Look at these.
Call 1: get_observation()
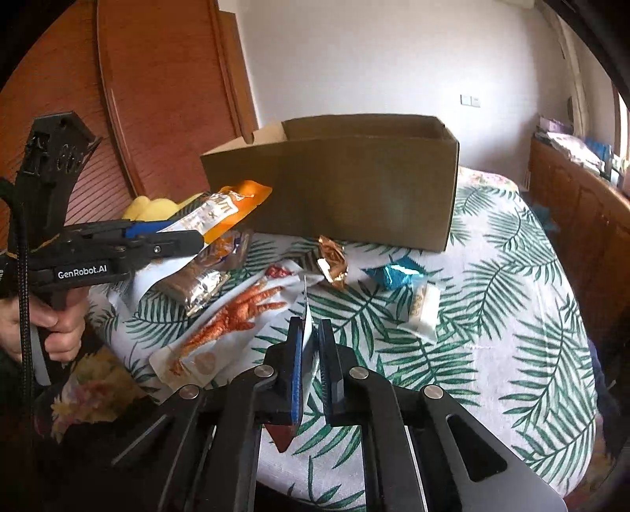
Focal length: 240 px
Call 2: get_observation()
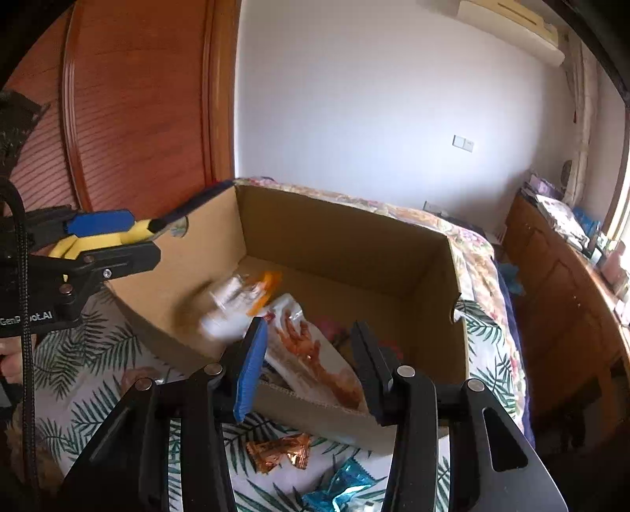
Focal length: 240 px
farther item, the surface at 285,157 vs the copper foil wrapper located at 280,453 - the surface at 285,157
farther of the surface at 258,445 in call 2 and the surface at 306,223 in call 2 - the surface at 306,223 in call 2
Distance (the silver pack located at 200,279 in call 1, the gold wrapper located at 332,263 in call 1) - 137mm
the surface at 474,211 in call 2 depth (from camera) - 1654mm
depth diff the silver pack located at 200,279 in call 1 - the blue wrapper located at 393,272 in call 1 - 31mm
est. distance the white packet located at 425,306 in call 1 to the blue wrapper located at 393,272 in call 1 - 44mm
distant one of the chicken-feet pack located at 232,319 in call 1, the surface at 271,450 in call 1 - the chicken-feet pack located at 232,319 in call 1
